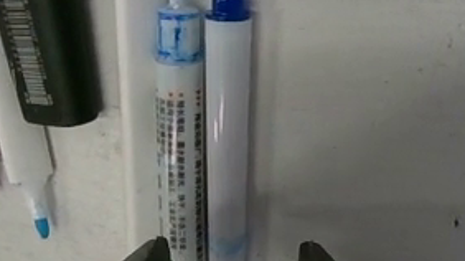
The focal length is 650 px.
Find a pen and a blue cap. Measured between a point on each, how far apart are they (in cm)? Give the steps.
Pen: at (180, 50), depth ≈ 14.4 cm
Blue cap: at (231, 9), depth ≈ 13.9 cm
Offset in the image plane ≈ 1.4 cm
Depth offset = 14.4 − 13.9 = 0.5 cm
Distance = √(offset in the image plane² + depth offset²) = √(1.4² + 0.5²) = 1.5 cm
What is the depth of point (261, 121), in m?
0.151
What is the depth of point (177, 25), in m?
0.142
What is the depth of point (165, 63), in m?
0.146
